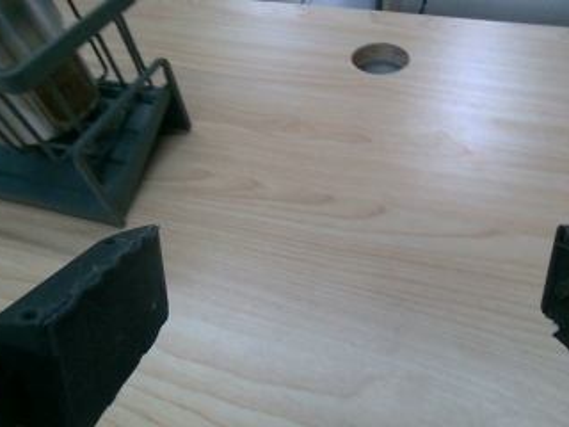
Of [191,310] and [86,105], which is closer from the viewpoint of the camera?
[191,310]

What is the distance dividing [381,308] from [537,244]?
0.10 m

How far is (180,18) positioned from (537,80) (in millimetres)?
344

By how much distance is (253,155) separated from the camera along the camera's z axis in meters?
0.27

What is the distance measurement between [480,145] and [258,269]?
0.17 meters

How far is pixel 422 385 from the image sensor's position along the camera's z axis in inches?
6.57

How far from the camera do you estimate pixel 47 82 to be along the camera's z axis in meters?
0.20

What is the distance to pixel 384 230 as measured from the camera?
0.718 ft

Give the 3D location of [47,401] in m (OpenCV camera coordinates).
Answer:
(-0.035, 0.028, 0.061)

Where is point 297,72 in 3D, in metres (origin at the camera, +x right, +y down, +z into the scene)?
(0.012, -0.119, 0.326)

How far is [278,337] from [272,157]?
0.412 feet

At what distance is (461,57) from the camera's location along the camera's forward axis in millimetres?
312

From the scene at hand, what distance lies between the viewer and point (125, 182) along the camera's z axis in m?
0.24

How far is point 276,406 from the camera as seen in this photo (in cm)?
17.1

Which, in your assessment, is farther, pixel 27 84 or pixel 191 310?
pixel 191 310

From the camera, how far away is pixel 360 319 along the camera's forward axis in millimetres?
189
